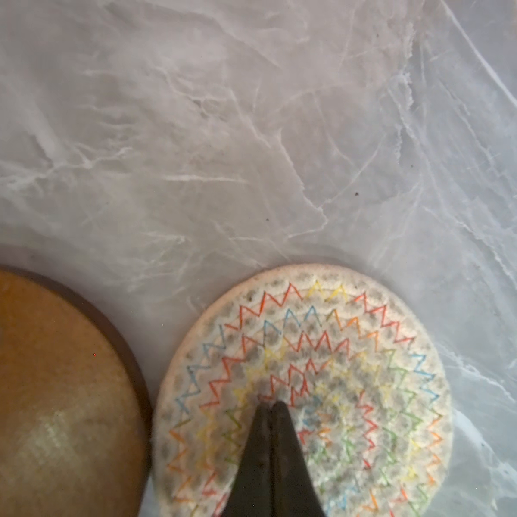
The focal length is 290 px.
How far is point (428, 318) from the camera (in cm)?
11.8
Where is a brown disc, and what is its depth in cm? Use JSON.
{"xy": [11, 412], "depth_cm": 7.8}
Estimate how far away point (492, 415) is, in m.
0.121
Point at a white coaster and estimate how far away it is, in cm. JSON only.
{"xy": [309, 338], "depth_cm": 9.8}
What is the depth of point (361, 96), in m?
0.118
